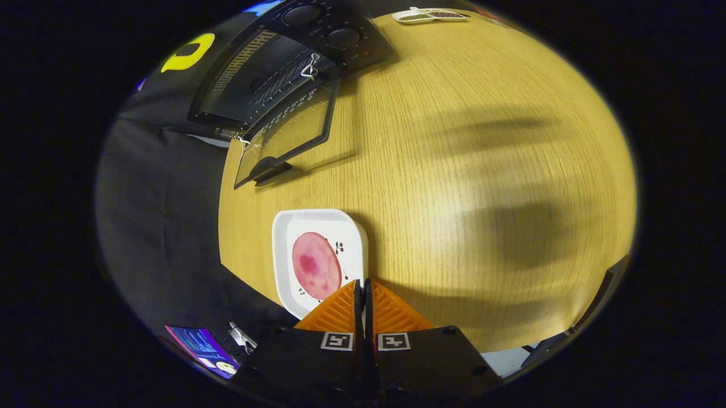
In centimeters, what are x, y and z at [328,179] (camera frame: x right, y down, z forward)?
(-4.4, -3.6, 20.0)

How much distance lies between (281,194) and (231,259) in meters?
0.38

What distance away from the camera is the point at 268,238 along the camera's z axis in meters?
0.27

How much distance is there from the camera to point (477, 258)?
0.12 m

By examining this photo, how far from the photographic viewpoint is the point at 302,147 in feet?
0.51

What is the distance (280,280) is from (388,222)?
0.17m

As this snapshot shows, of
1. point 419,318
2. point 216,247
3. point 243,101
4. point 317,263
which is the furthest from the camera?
point 216,247

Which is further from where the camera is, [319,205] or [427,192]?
[319,205]

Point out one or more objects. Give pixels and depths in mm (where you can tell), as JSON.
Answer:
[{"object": "white square plate", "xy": [283, 226], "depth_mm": 213}, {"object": "black toaster oven", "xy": [266, 73]}, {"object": "small white tray", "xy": [429, 15]}, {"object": "lit screen", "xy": [201, 347]}, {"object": "handle", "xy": [271, 168], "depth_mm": 187}, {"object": "wooden table", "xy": [465, 170], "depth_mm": 127}]

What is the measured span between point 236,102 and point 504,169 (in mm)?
463

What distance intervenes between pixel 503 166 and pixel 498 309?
0.454 ft

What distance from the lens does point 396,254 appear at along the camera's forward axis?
6.12 inches

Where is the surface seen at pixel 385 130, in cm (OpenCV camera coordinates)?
(1.7, -8.6, 16.3)

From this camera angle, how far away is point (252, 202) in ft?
1.01

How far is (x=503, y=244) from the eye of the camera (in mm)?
109

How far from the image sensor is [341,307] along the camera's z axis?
3.87 inches

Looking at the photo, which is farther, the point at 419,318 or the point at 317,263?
the point at 317,263

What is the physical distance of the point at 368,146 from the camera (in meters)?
0.17
